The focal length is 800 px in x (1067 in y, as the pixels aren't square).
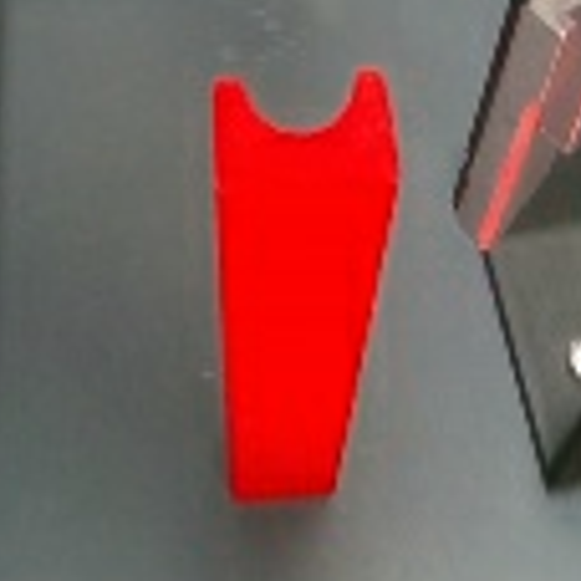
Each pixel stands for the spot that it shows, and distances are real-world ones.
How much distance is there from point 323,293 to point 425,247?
0.494 feet

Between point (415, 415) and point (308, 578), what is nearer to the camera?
point (308, 578)

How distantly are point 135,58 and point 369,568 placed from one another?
0.651 feet

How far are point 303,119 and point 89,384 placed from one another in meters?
0.129

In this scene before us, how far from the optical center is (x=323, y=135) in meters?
0.170

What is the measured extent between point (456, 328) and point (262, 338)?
137mm

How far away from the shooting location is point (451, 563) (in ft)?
0.956

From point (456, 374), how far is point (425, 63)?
0.118m

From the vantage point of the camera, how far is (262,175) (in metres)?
0.165

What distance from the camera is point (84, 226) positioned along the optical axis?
333mm

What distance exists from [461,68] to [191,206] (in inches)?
5.41

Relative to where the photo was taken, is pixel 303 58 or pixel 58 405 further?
pixel 303 58

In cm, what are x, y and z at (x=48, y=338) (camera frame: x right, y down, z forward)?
(-9.5, 1.4, 31.3)

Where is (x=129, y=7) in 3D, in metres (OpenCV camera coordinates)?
(-0.078, -0.103, 0.378)

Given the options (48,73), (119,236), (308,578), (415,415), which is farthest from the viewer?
(48,73)

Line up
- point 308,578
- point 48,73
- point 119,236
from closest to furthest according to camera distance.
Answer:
point 308,578 → point 119,236 → point 48,73

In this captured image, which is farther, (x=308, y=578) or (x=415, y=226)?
(x=415, y=226)

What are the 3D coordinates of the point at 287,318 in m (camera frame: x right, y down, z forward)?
(-0.001, 0.005, 0.202)

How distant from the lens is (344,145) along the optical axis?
0.169 meters

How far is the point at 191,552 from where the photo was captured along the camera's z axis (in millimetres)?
287

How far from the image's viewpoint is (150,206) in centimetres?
33.8

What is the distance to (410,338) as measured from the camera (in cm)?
32.1

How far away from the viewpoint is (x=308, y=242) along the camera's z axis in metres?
0.179
